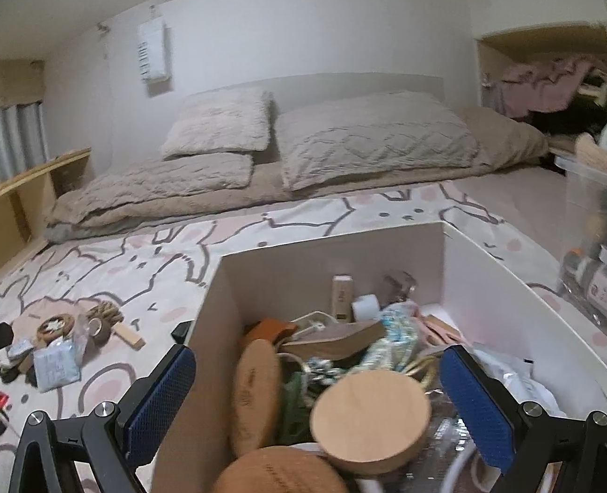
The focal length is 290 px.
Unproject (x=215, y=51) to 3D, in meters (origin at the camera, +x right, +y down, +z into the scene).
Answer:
(-0.376, -0.825, 0.975)

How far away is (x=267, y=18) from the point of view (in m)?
0.927

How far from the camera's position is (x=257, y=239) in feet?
1.943

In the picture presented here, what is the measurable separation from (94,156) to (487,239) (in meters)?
1.575

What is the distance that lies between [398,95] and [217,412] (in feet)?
3.826

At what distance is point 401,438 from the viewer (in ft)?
0.370

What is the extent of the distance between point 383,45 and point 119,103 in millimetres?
1203

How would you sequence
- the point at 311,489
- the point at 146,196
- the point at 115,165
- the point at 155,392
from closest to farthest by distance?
the point at 155,392 → the point at 311,489 → the point at 146,196 → the point at 115,165

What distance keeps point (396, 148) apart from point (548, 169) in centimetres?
67.1

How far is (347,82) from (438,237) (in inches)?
40.62

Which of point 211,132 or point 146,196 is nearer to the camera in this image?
point 146,196

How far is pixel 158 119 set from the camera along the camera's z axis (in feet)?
3.541

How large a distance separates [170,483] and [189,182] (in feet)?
2.741

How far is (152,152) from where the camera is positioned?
1.142 m

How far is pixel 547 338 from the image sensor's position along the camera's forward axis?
0.145 metres

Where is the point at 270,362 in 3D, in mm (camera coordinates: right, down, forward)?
(-23, 76, 180)

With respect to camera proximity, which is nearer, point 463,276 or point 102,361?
point 463,276

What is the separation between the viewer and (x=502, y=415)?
55 mm

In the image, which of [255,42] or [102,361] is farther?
[255,42]

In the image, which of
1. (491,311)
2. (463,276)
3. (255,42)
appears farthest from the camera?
(255,42)

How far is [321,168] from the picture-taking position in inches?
31.99

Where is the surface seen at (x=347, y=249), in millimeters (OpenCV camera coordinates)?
(47, 3, 314)

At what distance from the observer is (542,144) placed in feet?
2.527
